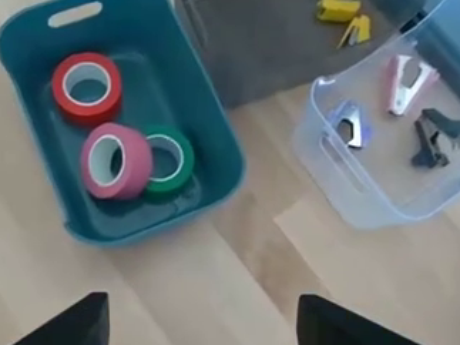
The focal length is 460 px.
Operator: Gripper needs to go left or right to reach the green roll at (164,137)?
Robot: My answer: left.
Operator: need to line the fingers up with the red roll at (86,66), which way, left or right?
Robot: Left, as far as I can tell.
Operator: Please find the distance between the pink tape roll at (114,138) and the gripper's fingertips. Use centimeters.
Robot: It measures 29.3 centimetres.
